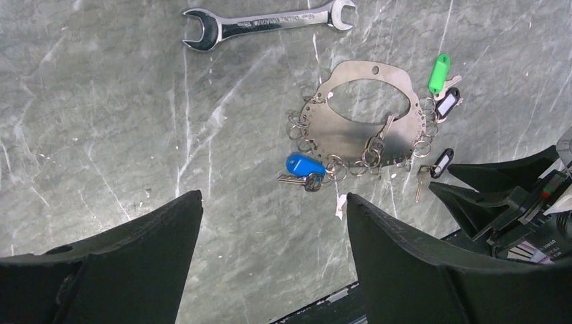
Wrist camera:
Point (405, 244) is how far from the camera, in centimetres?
Around 8.3 centimetres.
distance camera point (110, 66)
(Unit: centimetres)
About 23.3 centimetres from the camera.
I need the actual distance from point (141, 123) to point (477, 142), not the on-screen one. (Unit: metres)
Close to 0.439 metres.
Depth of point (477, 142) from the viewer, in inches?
I'd say 16.6 inches.
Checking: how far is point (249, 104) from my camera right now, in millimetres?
Close to 283 millimetres.
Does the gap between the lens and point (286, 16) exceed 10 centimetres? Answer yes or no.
Yes.
